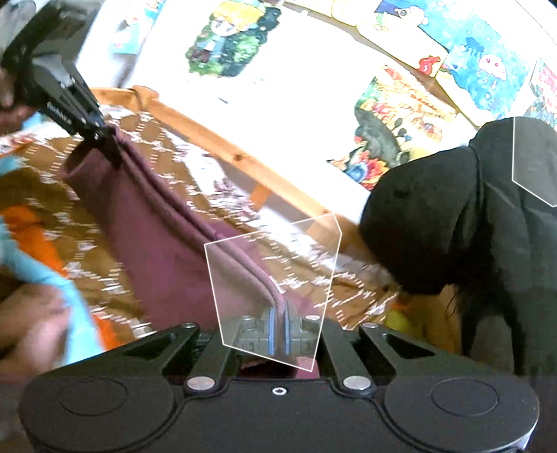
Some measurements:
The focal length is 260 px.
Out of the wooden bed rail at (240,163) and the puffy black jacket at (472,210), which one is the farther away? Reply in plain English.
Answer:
In this photo, of the wooden bed rail at (240,163) and the puffy black jacket at (472,210), the more distant one is the wooden bed rail.
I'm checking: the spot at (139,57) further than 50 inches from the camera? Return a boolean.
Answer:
false
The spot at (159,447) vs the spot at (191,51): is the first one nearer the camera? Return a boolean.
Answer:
true
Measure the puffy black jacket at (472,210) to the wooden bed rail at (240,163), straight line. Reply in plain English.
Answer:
The wooden bed rail at (240,163) lies at a distance from the puffy black jacket at (472,210) of about 22.7 inches.
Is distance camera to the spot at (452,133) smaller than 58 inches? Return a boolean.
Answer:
true
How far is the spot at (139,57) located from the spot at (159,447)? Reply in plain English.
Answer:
The real-world distance between the spot at (139,57) and the spot at (159,447) is approximately 43.6 inches.
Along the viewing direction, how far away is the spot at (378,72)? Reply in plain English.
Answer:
The estimated depth of the spot at (378,72) from the camera is 24.0 inches.
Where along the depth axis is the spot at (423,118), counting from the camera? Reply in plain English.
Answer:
From the viewpoint of this photo, the spot at (423,118) is 24.2 inches away.
